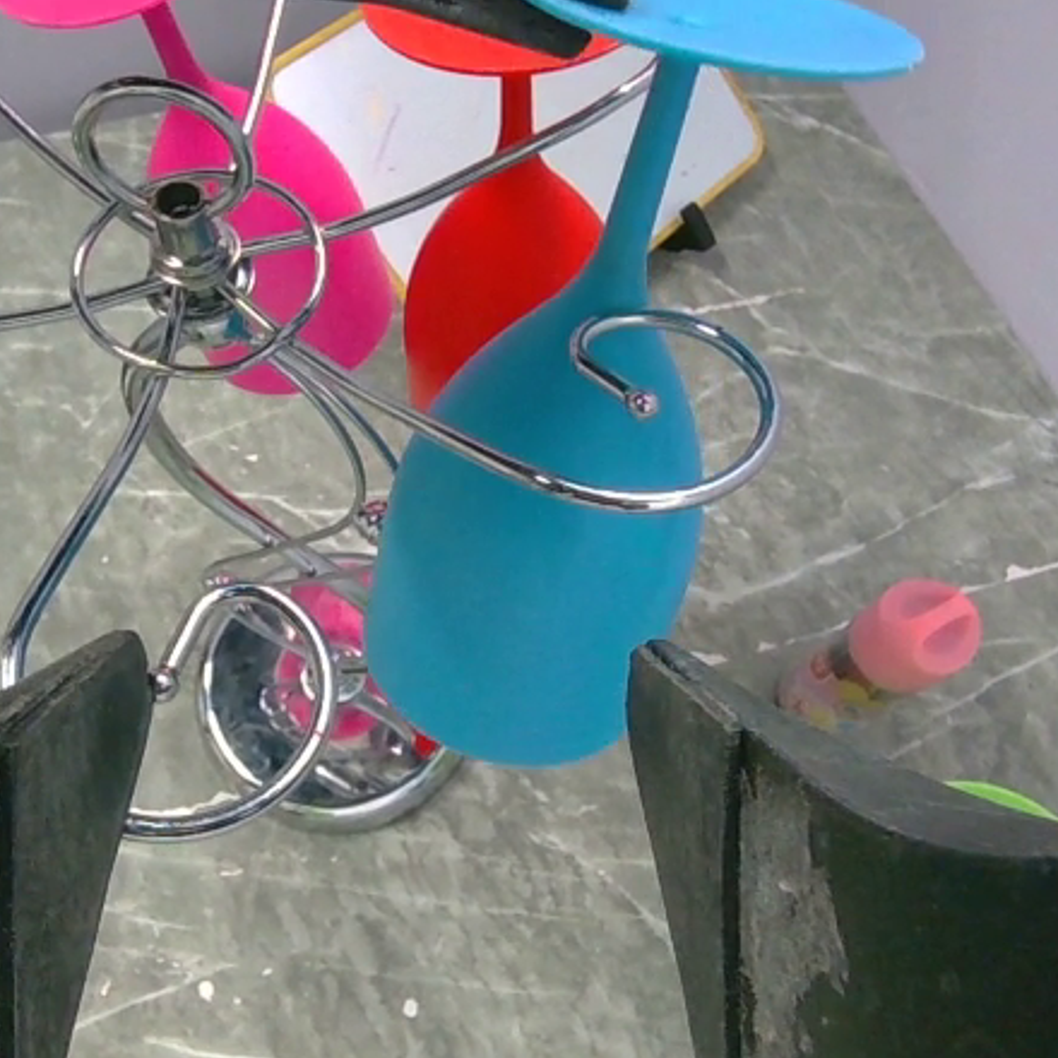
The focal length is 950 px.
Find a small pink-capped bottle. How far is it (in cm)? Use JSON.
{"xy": [917, 633], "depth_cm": 37.5}
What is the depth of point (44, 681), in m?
0.118
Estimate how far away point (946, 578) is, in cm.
52.7
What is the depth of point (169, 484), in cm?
55.1
